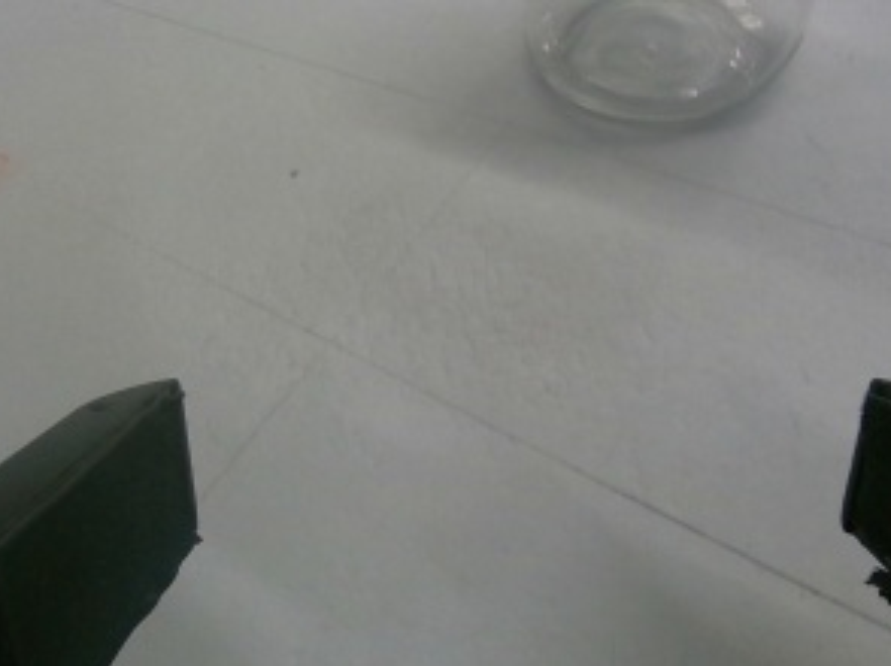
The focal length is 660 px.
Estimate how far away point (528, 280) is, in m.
0.175
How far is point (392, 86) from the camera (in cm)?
22.5
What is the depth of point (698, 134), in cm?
19.7
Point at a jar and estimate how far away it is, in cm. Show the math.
Location: (668, 52)
Endpoints: (531, 63), (786, 63)
Apparent size = 786 − 531 = 255 px
Physical size ≈ 8.1 cm
Depth = focal length × physical size ÷ apparent size = 660 × 8.1 ÷ 255 = 21.0 cm
